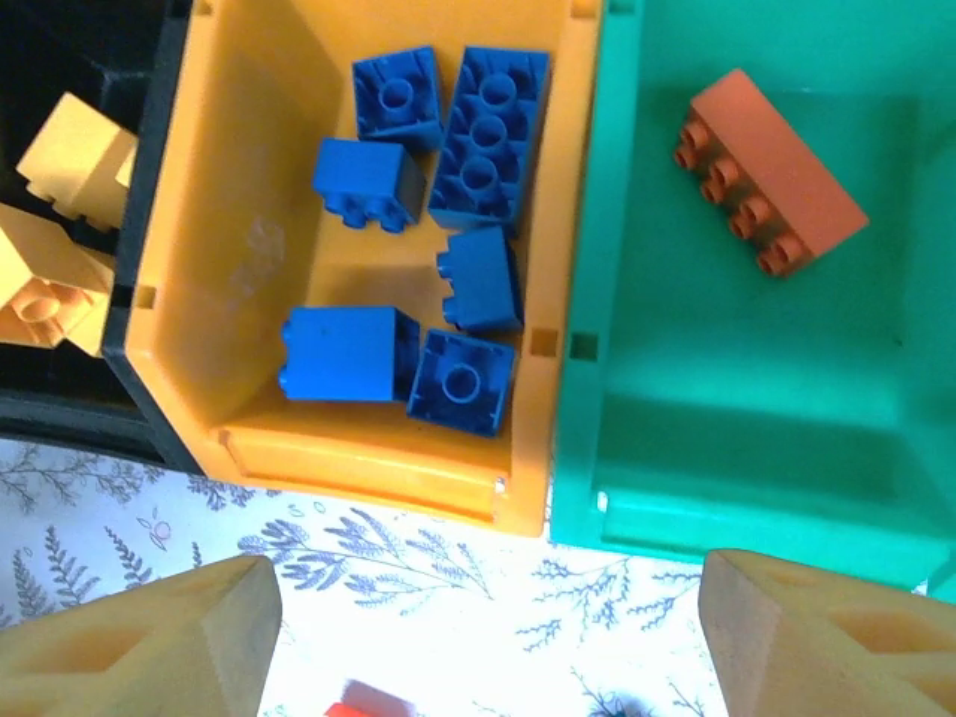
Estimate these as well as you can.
1. What's the offset between my fingertips and the yellow-orange bin @ (254, 239), per axis of my own frame?
a) 7.7 centimetres left, then 2.5 centimetres down, then 12.7 centimetres forward b) 7.7 centimetres left, then 2.5 centimetres up, then 12.7 centimetres forward c) 7.7 centimetres right, then 2.5 centimetres up, then 12.7 centimetres forward d) 7.7 centimetres right, then 2.5 centimetres down, then 12.7 centimetres forward
b
2. Is it a move to the right to line the TCP up with the black bin @ (60, 411)?
a) Yes b) No
b
3. From the wrist camera, does the green bin @ (717, 389) show up left or right of the gripper?
a) left b) right
b
4. Forward gap along the approach axis between gripper tips and the black bin @ (60, 411)?
a) 2.9 centimetres b) 5.7 centimetres c) 11.5 centimetres d) 1.4 centimetres
c
5. Would a 5 centimetres advance of the TCP along its approach vector fall short of the green bin @ (717, 389)?
a) No b) Yes
b
